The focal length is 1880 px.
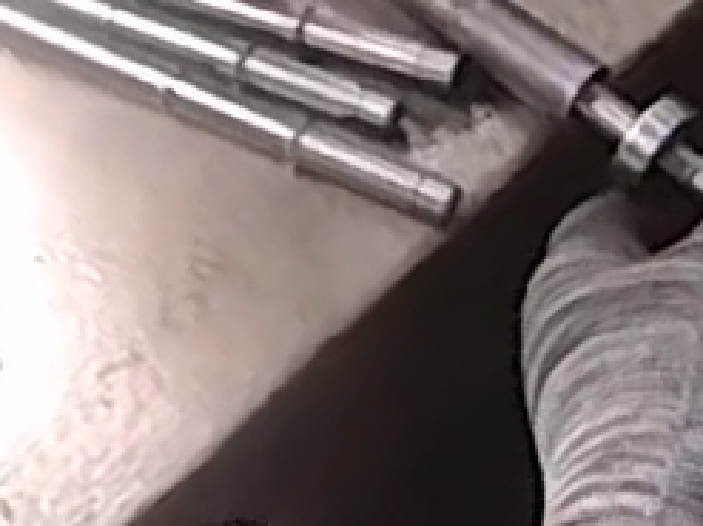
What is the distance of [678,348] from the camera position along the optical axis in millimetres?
430

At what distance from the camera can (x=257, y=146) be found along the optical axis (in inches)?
20.97

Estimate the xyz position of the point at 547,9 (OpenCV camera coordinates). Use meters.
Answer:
(0.058, -0.075, 0.557)

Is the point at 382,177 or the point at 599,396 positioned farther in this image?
the point at 382,177

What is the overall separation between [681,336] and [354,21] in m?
0.158

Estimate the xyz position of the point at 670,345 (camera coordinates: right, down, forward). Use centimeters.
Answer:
(7.4, 1.9, 43.2)

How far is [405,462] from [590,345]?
0.306m

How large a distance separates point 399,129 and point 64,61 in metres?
0.097

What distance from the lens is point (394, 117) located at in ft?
1.741

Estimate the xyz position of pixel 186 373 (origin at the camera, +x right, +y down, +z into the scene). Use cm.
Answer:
(-4.3, 2.9, 50.7)

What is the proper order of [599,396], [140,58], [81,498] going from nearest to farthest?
1. [599,396]
2. [81,498]
3. [140,58]

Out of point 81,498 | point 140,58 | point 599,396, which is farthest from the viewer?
point 140,58

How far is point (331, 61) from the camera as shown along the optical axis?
0.539 meters

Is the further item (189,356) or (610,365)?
(189,356)

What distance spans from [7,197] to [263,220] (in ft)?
0.234

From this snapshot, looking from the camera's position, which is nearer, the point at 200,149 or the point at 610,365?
the point at 610,365

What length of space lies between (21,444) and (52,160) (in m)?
0.084

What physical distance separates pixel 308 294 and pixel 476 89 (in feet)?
0.257

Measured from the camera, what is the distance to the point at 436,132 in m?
0.541

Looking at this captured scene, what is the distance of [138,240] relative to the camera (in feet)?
1.726

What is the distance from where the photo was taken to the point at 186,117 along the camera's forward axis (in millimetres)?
538

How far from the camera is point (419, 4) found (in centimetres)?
54.1

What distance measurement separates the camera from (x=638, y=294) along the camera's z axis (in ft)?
1.475
